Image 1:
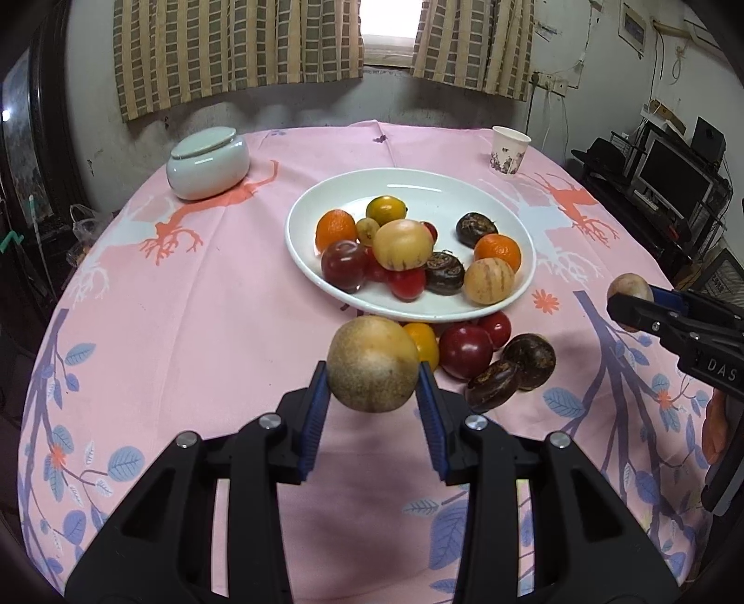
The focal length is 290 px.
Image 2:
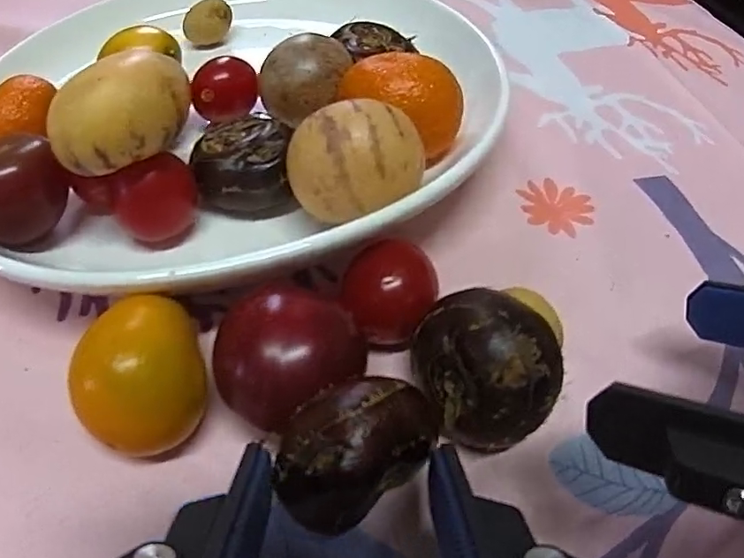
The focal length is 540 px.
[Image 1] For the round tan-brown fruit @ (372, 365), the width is 3.6 cm.
